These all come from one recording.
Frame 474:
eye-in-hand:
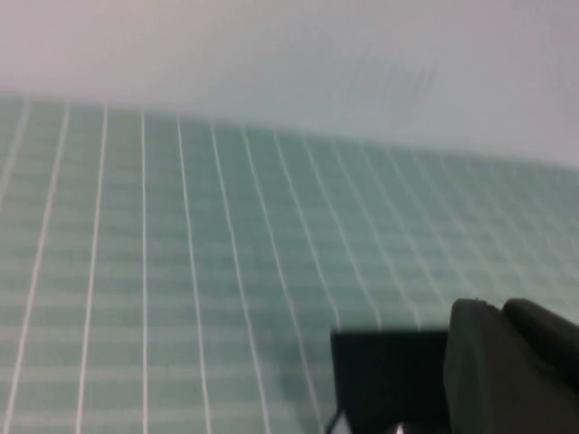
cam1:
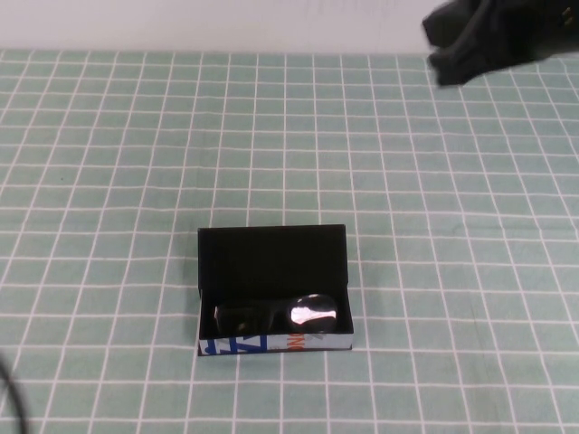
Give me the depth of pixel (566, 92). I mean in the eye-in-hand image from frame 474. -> 32.1 inches.
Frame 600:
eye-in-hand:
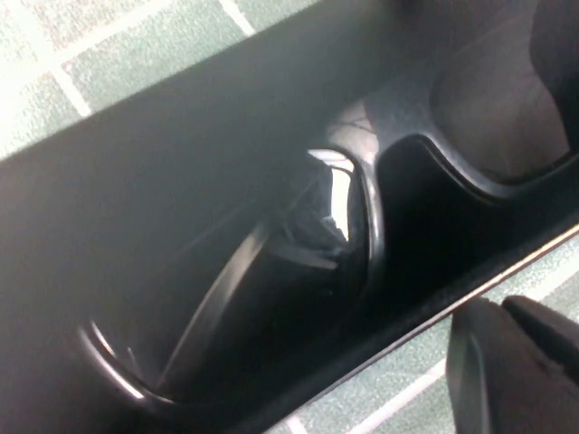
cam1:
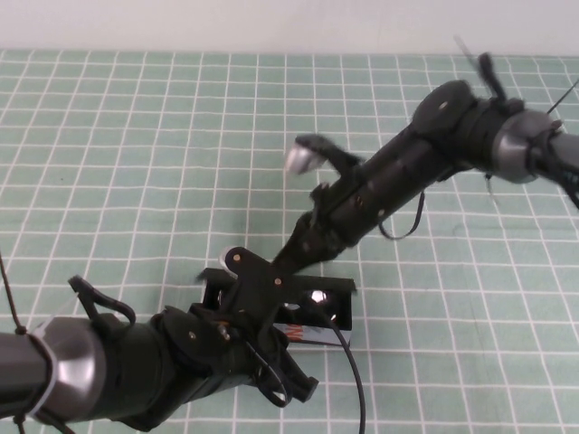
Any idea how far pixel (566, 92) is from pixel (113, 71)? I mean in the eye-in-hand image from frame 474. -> 25.4 inches.
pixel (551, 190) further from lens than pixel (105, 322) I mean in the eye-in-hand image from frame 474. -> Yes.
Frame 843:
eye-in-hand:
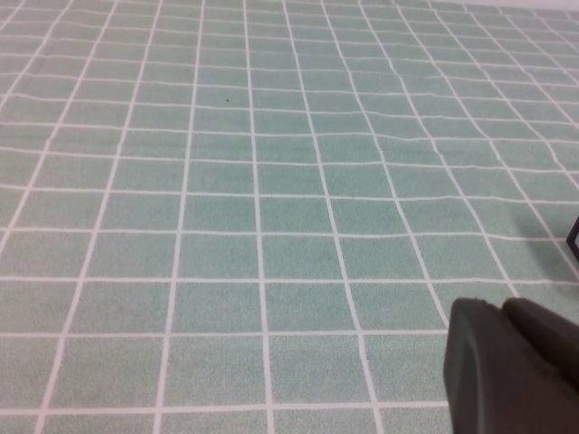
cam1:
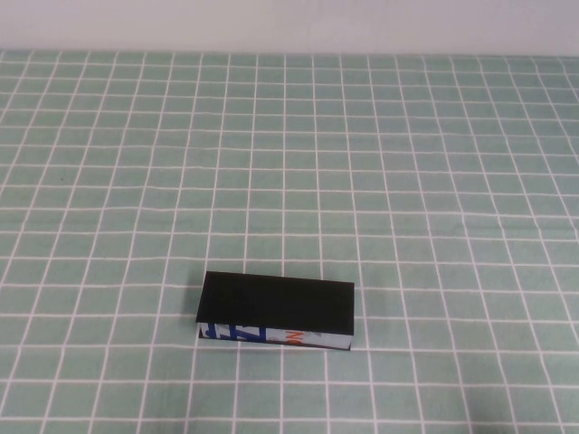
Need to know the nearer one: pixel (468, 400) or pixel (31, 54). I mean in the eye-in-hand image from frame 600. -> Pixel (468, 400).
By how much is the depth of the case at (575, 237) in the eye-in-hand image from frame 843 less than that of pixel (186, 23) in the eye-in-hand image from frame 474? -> 11.0 inches.
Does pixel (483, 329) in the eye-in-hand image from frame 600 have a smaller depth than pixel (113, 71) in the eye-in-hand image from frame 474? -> Yes.
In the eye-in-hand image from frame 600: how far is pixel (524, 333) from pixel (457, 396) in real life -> 0.8 inches.
